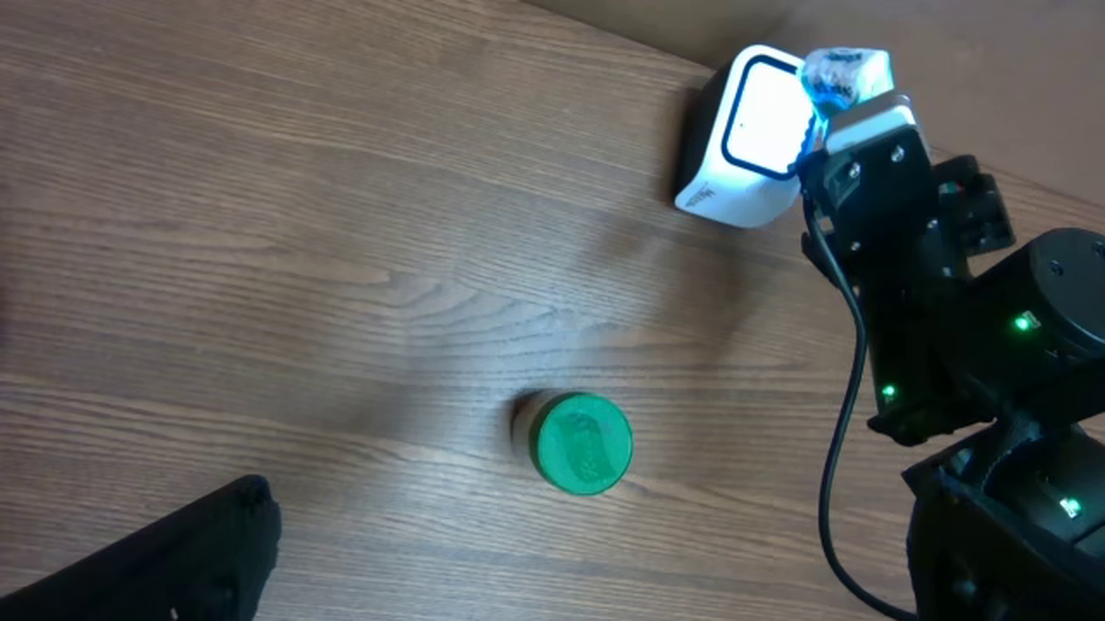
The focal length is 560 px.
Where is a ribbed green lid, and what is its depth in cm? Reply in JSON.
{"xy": [580, 432], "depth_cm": 36.6}
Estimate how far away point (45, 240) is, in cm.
37.2
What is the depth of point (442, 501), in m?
0.420
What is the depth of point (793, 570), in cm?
49.1
